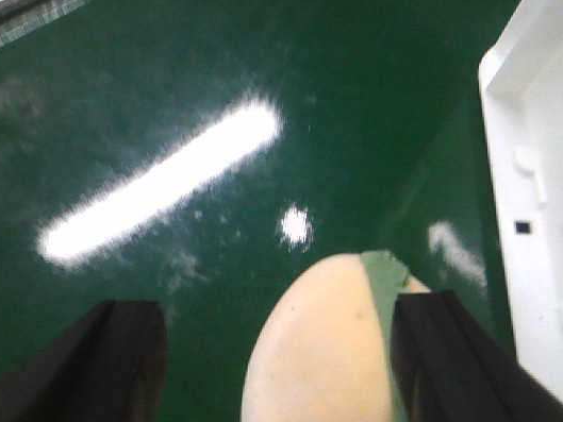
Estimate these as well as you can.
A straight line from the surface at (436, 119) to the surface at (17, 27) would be 22.7cm long.
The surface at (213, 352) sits 21.8cm from the camera.
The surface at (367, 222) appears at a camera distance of 24.4cm.
